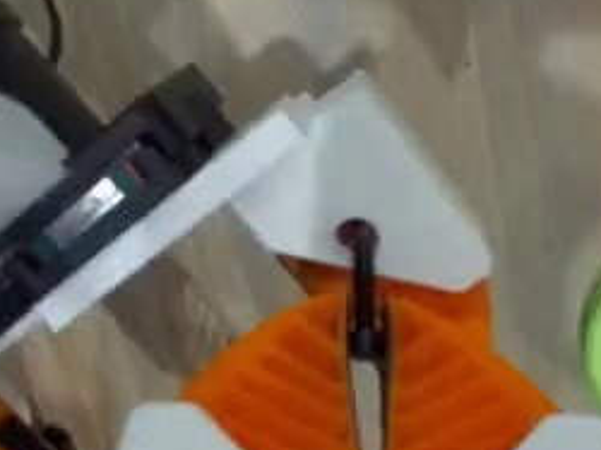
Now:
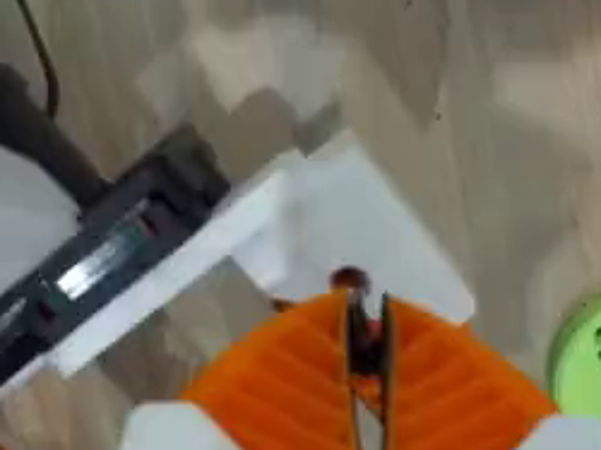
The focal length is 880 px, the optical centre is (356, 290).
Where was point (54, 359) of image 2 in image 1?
[44, 312]
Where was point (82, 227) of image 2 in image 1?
[69, 172]
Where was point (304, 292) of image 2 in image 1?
[308, 247]
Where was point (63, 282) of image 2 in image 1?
[51, 230]
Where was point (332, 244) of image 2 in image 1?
[340, 194]
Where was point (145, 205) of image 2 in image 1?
[135, 149]
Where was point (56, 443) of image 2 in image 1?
[78, 402]
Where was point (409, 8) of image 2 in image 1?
out of view
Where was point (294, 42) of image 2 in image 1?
out of view
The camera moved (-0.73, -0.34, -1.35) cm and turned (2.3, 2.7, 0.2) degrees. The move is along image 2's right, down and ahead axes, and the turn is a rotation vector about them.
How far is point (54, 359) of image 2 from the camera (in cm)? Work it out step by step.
In image 1: (44, 312)
Lens distortion: small
Corrected for the turn = (44, 312) rotated by (-2.3, -2.7, -0.2) degrees = (-4, 349)
Shift in x = -4 - 54 = -58 px
Pixels from centre = -4 - 356 = -360 px
Depth = (focal length × move right - pixels from centre × move ahead) / shift = (880 × (-0.73) - (-360) × (-1.35)) / (-58) = (-642.4 - 486) / (-58) = -1128.4 / (-58) = 19.5 cm
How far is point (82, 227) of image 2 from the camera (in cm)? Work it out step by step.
In image 1: (69, 172)
Lens distortion: small
Corrected for the turn = (69, 172) rotated by (-2.3, -2.7, -0.2) degrees = (23, 207)
Shift in x = 23 - 82 = -59 px
Pixels from centre = 23 - 356 = -333 px
Depth = (focal length × move right - pixels from centre × move ahead) / shift = (880 × (-0.73) - (-333) × (-1.35)) / (-59) = (-642.4 - 449.55) / (-59) = -1091.95 / (-59) = 18.5 cm
